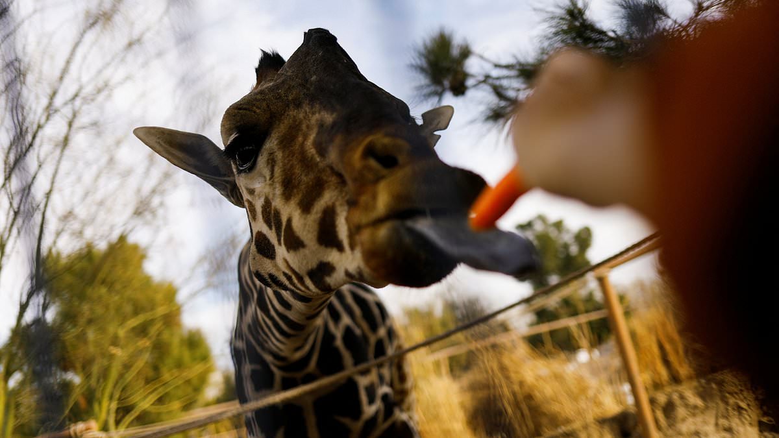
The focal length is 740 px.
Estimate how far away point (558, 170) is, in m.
0.679
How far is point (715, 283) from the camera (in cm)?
68.0
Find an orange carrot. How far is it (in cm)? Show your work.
Pixel: (496, 200)
Endpoints: (470, 227), (519, 176)
Span in the image = √((519 − 470)² + (227 − 176)²) = 71 px
Actual span ≈ 7.0 cm
Distance from the camera = focal length × actual span / span in the image = 740 × 7.0 / 71 = 73.0 cm
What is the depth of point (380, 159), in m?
0.938
